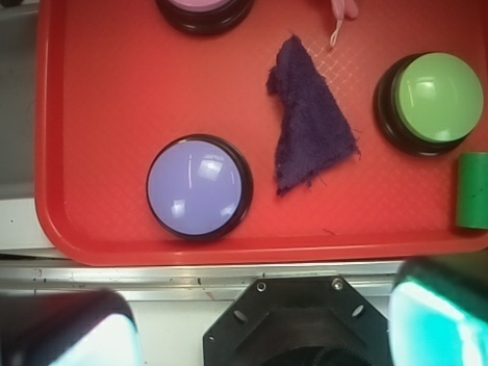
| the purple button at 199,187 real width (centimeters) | 8.1 |
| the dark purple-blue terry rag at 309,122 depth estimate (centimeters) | 27.0 |
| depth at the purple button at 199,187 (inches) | 10.1 |
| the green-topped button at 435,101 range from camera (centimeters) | 26.5 |
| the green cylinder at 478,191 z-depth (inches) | 10.8 |
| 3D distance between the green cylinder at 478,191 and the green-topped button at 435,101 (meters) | 0.082 |
